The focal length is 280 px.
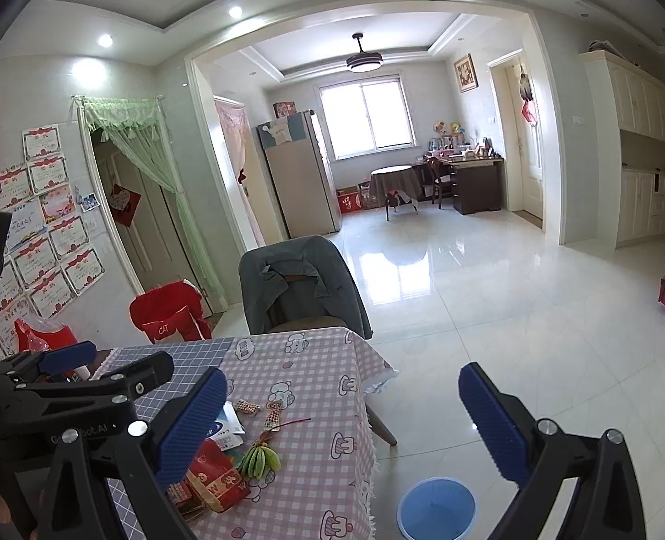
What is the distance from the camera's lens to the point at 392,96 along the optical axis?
13.770ft

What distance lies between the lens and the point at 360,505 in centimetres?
32.7

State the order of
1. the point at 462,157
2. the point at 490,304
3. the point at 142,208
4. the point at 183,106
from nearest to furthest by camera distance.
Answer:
the point at 490,304
the point at 183,106
the point at 142,208
the point at 462,157

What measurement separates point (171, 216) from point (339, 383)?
231.8 cm

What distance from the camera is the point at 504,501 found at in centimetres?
62.6

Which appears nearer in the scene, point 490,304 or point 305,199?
point 490,304

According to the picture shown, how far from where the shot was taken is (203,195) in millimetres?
2241

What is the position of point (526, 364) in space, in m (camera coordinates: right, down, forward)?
(1.040, 0.490, 1.184)

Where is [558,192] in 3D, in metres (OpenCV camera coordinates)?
(2.206, -0.817, 2.033)

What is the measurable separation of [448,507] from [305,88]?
5.392 meters

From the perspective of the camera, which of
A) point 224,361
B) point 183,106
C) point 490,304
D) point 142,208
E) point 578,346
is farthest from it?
point 142,208

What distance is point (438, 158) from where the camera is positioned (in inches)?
145.93

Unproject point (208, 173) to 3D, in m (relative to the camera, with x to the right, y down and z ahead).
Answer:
(-1.061, -0.845, 2.159)

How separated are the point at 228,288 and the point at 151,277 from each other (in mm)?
802

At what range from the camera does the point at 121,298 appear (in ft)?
4.511

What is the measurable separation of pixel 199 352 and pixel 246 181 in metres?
2.685

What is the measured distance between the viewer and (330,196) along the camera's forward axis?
3.868 metres

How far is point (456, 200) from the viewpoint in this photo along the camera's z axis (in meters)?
3.617

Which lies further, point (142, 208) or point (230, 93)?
point (230, 93)

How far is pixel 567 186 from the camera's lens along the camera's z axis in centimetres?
194.4

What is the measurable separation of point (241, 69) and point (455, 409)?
3.959 meters

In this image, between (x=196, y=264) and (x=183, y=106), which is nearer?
(x=183, y=106)

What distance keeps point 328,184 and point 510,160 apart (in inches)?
100.43
